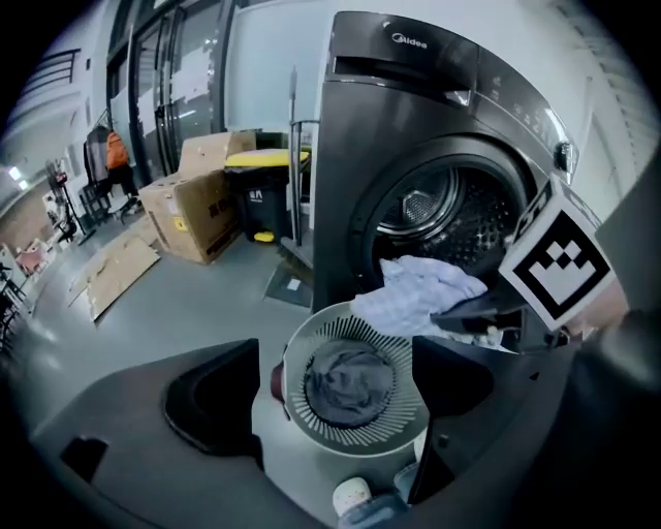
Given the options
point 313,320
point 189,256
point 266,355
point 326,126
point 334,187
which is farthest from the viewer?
point 189,256

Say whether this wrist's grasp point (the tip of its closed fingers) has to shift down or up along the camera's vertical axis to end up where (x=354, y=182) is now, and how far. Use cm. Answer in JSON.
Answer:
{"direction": "up", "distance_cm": 17.9}

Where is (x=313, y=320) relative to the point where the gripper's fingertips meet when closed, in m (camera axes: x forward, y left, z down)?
(0.238, 0.056, 0.079)

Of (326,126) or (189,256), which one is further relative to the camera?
(189,256)

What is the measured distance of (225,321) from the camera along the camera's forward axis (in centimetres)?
56.7

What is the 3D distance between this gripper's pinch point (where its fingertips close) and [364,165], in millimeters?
221

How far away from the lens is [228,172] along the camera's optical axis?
630mm

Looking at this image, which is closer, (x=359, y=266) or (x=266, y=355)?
(x=359, y=266)

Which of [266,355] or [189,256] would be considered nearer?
[266,355]

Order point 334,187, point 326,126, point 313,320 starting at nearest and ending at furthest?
point 326,126
point 334,187
point 313,320

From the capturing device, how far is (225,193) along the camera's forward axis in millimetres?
780

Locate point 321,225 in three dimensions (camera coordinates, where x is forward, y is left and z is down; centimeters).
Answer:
(28.5, 2.3, -7.1)

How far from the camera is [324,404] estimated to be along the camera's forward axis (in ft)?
1.202

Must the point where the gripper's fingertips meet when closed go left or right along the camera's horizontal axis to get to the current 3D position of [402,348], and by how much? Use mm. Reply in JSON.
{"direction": "right", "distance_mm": 192}

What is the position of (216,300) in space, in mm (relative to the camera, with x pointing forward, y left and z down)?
(630, 561, 173)

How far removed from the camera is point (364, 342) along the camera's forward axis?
493 mm

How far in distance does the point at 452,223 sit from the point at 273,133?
1567 millimetres

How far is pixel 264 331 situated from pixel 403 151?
69.7 cm

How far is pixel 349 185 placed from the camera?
228 mm

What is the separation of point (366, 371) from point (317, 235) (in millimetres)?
385

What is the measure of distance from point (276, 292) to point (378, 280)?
1.700ft

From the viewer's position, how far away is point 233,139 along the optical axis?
0.688m

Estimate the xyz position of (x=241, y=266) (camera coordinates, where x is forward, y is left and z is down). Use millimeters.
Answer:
(809, 528, 12)

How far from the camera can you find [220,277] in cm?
72.9

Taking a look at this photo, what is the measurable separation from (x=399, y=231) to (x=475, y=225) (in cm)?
34.2

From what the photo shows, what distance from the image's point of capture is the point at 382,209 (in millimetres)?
255

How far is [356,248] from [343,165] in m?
0.160
